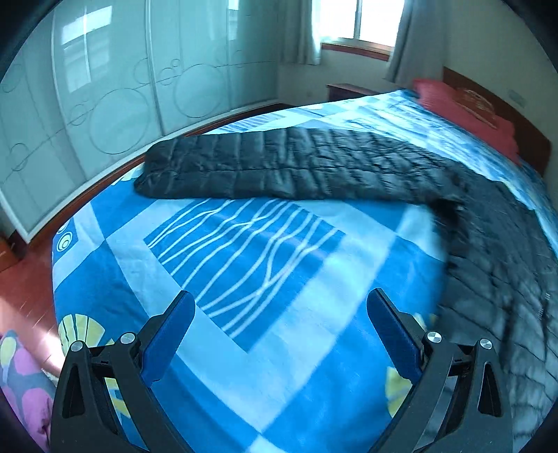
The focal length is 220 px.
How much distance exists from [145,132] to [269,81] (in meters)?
1.44

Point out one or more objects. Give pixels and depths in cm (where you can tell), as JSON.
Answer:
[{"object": "black quilted puffer jacket", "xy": [488, 244]}, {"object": "red pillow", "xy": [464, 104]}, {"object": "blue patterned bed", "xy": [279, 278], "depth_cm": 17.5}]

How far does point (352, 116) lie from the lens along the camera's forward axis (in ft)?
1.62

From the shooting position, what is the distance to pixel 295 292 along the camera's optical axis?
0.17 meters

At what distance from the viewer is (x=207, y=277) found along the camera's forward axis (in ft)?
0.57

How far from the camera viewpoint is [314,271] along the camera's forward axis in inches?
7.12

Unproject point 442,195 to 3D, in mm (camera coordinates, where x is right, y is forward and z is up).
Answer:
(204, 213, 49)

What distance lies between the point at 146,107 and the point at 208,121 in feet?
2.12

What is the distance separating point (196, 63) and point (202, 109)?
0.46 m

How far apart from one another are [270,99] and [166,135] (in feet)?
4.21

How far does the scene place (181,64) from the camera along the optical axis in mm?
1173

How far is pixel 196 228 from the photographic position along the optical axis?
8.17 inches

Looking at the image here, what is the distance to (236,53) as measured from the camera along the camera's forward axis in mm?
1451

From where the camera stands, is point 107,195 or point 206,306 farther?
point 107,195

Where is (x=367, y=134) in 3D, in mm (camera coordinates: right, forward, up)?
(157, 340, 183)

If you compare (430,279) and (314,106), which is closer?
(430,279)

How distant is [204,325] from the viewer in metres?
0.14

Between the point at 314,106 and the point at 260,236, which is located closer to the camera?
the point at 260,236
